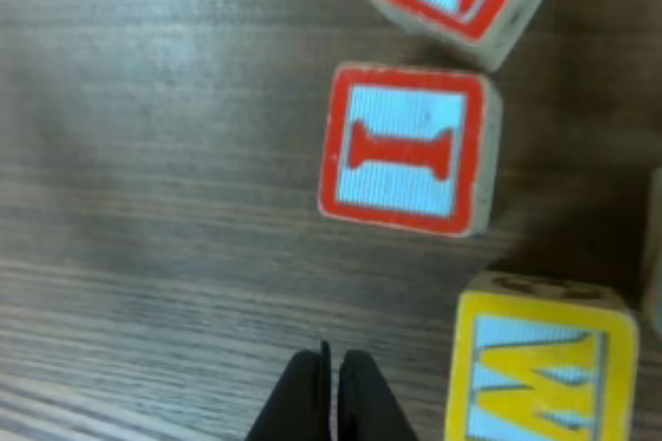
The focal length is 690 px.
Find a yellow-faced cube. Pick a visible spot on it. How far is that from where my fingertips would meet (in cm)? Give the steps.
Where the fingertips would meet: pixel (331, 385), depth ≈ 9.5 cm
Yellow-faced cube: pixel (544, 348), depth ≈ 11.7 cm
Ahead = object depth − fingertip depth = 11.7 − 9.5 = 2.2 cm
Right of the fingertips ≈ 3.6 cm
Down from the fingertips ≈ 0.2 cm
Straight-line distance = √(ahead² + right² + down²) = √(2.2² + 3.6² + 0.2²) = 4.2 cm
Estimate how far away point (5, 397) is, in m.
0.190
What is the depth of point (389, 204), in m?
0.128
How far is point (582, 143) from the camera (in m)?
0.146
